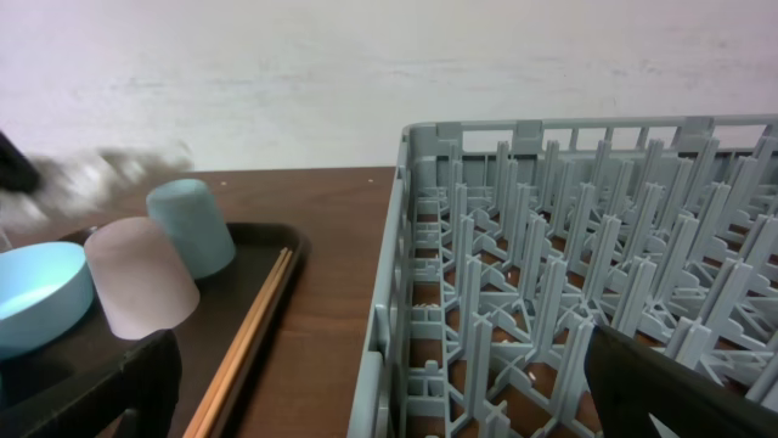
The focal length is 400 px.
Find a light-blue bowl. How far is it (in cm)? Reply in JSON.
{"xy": [39, 280], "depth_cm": 38.4}
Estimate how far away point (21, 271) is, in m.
0.38
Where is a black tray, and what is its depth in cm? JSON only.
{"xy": [88, 346], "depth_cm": 32.5}
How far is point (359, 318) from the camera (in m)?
0.34
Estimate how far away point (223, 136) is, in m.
0.62
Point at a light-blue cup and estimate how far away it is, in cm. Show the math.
Pixel: (182, 206)
Endpoints: (168, 184), (219, 269)
Size in the image = sqrt((219 - 168)^2 + (269 - 184)^2) = 99 px
Actual size: about 9.8 cm
Depth = focal length * actual size / size in the image = 400 * 9.8 / 99 = 39.6 cm
